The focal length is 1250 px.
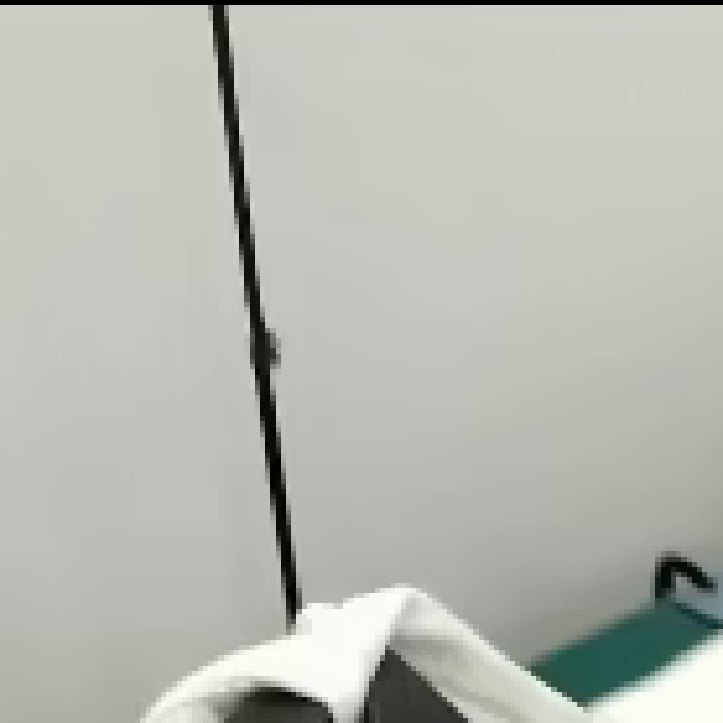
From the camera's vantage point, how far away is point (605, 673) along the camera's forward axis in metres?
1.358

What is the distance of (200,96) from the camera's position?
103.1 cm

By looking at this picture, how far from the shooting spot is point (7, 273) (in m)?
0.980

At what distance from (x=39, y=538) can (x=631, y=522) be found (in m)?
0.771

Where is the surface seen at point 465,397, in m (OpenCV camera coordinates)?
(0.109, 0.038, 1.308)

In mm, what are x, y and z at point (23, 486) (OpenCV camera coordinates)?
(-282, 104, 1033)

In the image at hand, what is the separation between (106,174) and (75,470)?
0.821 ft

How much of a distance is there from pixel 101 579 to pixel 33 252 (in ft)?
0.992

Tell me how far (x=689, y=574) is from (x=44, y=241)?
0.919 meters

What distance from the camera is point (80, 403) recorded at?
104.4 centimetres

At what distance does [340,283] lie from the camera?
46.13 inches

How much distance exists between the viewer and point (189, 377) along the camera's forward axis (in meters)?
1.095

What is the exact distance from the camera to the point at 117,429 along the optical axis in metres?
1.069

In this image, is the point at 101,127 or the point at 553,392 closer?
the point at 101,127

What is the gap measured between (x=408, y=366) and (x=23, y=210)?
431 millimetres

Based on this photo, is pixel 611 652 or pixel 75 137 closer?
pixel 75 137

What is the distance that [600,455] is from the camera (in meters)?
1.460

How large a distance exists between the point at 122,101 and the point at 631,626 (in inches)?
33.46

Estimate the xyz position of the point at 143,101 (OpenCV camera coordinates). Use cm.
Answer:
(-17.3, -20.5, 100.4)

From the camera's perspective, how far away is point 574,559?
1483mm
